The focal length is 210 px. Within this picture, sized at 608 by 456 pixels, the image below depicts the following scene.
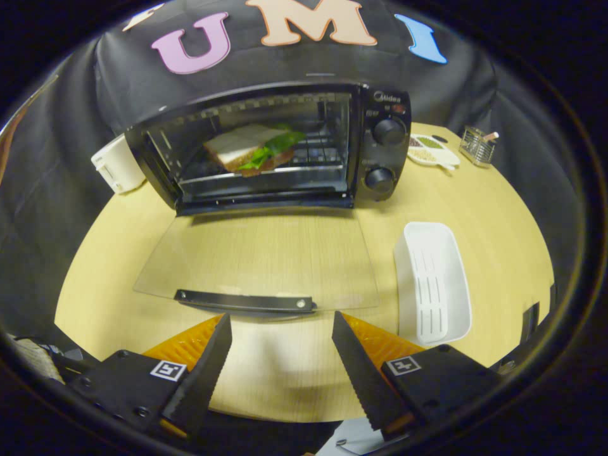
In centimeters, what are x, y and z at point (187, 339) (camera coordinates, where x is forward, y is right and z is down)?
(8.8, -6.5, 7.3)

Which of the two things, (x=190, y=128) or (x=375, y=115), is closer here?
(x=375, y=115)

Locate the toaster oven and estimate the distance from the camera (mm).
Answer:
(278, 149), 249 mm

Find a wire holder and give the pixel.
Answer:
[476, 145]

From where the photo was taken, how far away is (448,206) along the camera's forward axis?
30.7cm

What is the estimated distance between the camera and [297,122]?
1.289 feet

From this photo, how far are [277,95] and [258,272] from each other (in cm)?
23.1

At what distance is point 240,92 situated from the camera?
161 mm

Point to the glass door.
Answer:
(259, 253)

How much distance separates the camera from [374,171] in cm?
24.2

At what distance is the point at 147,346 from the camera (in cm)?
16.9

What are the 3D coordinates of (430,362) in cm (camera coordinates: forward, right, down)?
(5.8, 5.9, 6.5)

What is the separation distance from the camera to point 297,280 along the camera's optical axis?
0.23 meters

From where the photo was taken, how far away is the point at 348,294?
0.22 m

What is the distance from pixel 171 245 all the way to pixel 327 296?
248mm

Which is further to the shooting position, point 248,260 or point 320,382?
point 248,260

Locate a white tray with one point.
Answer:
[433, 285]

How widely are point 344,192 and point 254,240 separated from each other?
0.14 m

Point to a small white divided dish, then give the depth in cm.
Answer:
[433,152], 41.5 cm

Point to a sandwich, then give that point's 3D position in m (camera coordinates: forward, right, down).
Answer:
[253, 149], at (0.237, -0.061, -0.114)

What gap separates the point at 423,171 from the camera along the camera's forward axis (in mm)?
377

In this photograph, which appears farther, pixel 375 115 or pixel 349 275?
pixel 349 275

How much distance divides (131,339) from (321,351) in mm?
264
